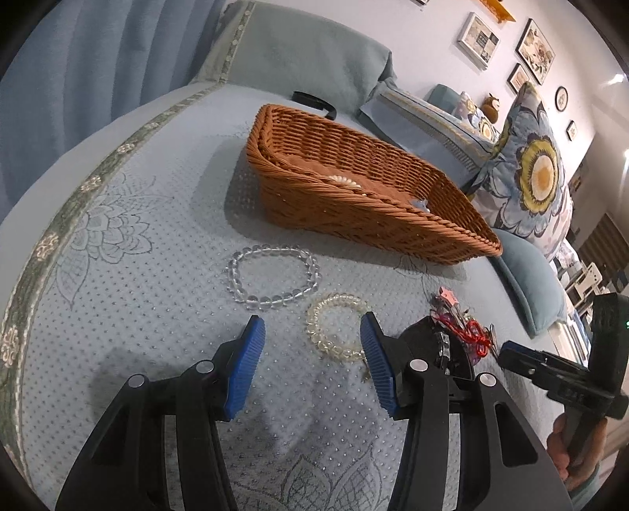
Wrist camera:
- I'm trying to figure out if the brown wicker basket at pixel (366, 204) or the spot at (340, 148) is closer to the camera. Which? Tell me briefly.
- It's the brown wicker basket at pixel (366, 204).
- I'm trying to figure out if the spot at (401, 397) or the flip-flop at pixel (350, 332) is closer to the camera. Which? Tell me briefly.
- This image doesn't seem to have a flip-flop in it.
